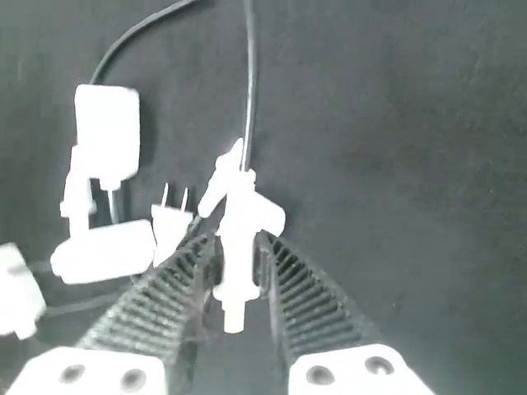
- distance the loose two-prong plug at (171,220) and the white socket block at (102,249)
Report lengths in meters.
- 0.04 meters
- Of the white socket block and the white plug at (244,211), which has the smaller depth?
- The white plug
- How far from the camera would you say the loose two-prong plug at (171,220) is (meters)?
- 0.22 meters
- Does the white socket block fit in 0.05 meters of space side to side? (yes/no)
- Yes
